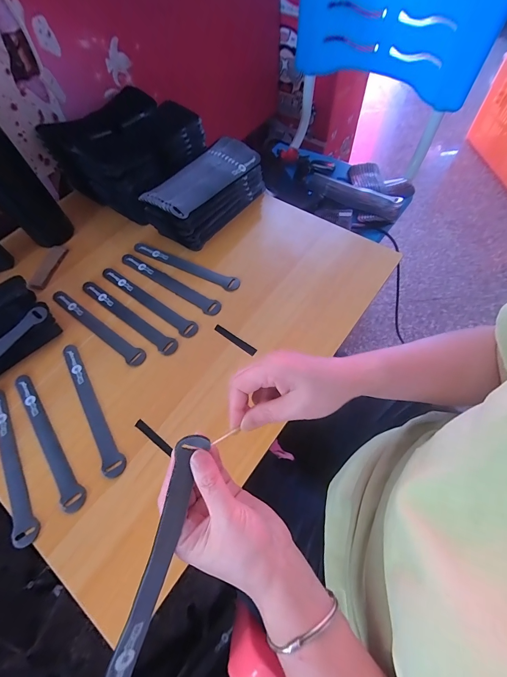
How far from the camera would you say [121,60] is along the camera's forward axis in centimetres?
67.5

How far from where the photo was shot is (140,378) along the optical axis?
15.93 inches

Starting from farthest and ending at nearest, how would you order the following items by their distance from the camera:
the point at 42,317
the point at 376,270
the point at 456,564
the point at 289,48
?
the point at 289,48
the point at 376,270
the point at 42,317
the point at 456,564

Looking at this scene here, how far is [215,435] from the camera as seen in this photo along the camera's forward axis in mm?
373

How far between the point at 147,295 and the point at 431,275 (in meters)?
1.232

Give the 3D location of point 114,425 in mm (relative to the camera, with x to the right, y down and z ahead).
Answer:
(-175, 109, 378)

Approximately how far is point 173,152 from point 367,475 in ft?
2.050

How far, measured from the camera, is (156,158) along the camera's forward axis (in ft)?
1.796

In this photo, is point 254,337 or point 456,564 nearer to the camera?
point 456,564

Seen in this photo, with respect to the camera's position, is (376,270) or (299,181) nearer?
(376,270)

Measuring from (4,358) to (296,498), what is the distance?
1.459ft

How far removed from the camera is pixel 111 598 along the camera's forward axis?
29.5 centimetres

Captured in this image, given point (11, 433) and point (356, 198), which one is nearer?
point (11, 433)

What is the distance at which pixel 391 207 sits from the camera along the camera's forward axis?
69.6 centimetres

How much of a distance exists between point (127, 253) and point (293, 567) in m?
0.509

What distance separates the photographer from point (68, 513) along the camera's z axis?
0.335 m

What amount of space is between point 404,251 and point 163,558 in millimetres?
1416

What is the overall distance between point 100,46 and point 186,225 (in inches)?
20.59

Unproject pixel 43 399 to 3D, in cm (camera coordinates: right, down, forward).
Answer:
(-28.5, 8.3, 40.8)

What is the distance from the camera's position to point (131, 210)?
543mm

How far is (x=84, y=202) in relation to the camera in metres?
0.632

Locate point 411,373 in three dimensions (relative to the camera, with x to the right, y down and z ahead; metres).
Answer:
(0.159, 0.035, 0.303)

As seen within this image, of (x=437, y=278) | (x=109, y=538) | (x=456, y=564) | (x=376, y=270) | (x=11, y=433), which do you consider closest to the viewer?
(x=456, y=564)
